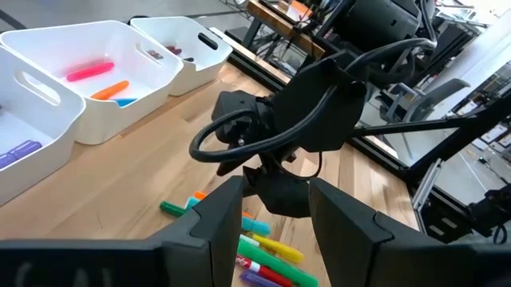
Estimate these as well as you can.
If I wanted my jaws lined up with the white trays at (96, 88), how far would I slide sideways in centimeters? Answer: Left 26.2 centimetres.
Approach-axis distance from fingertips to the white trays at (96, 88), please. (in centimeters) Answer: 30.8 centimetres.
Vertically, in the gripper's view, how far is the white trays at (96, 88) from the jaws' center line in centimeters? Answer: Up 0.4 centimetres.
